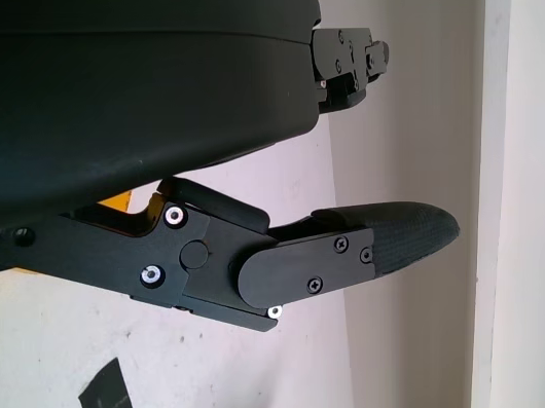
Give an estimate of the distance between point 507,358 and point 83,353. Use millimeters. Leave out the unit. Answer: 627
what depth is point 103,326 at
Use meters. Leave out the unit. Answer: 0.206
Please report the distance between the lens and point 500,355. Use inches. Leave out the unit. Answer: 23.5
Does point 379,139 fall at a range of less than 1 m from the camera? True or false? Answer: True
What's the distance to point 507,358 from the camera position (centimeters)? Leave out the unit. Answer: 59.7
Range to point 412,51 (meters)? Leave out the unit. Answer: 0.495
